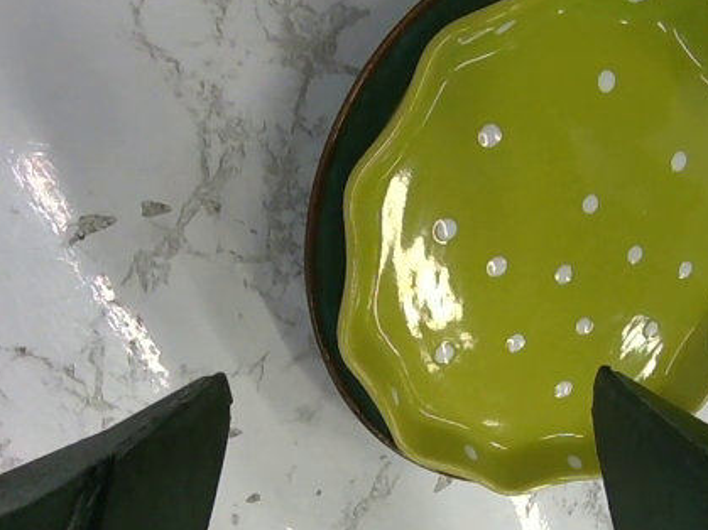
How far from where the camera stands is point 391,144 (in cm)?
19.8

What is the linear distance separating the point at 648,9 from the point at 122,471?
215mm

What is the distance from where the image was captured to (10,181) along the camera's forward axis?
0.213 m

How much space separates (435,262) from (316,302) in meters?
0.043

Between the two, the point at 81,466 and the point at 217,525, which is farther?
the point at 217,525

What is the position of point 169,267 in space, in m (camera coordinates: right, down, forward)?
(-0.063, 0.001, 0.234)

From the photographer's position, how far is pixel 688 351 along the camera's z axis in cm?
27.7

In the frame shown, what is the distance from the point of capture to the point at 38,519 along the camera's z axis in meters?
0.077

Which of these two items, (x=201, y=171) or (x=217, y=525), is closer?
(x=201, y=171)

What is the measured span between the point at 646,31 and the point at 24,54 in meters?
0.199

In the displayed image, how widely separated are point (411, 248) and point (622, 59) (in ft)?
0.331

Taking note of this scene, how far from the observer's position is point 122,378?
240 millimetres

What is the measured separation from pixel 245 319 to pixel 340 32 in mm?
106

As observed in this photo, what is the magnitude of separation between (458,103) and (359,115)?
3.4 centimetres

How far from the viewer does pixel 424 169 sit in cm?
21.7

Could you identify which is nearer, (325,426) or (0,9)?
(0,9)

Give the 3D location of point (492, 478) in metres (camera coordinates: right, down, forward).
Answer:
(0.053, 0.082, 0.248)

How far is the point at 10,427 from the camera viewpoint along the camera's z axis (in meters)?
0.234

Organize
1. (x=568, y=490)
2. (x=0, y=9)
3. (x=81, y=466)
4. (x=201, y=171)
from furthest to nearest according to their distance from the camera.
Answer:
1. (x=568, y=490)
2. (x=201, y=171)
3. (x=0, y=9)
4. (x=81, y=466)

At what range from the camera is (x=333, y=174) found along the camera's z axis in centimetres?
20.7

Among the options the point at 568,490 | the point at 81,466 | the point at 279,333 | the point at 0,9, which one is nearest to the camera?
the point at 81,466

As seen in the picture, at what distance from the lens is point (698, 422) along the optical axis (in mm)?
103

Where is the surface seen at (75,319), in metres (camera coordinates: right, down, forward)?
(-0.093, 0.019, 0.230)
